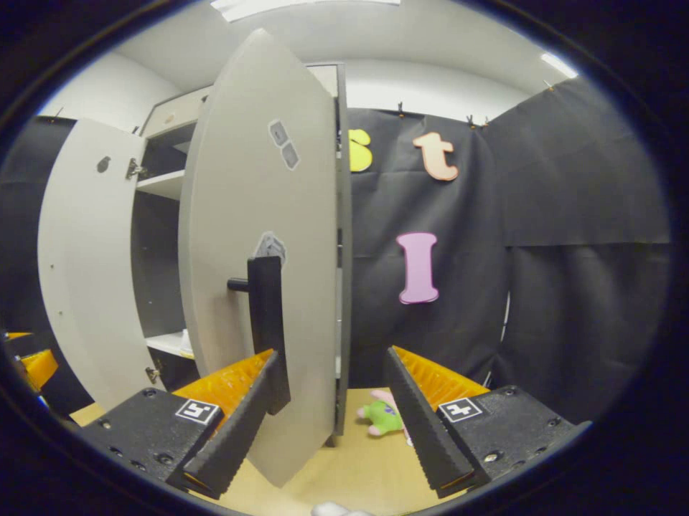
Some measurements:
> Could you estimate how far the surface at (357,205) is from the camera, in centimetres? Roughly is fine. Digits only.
92
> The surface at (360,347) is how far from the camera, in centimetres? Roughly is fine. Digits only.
92
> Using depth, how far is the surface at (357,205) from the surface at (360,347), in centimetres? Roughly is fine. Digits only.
68
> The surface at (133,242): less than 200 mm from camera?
nope
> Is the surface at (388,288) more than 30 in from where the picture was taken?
yep
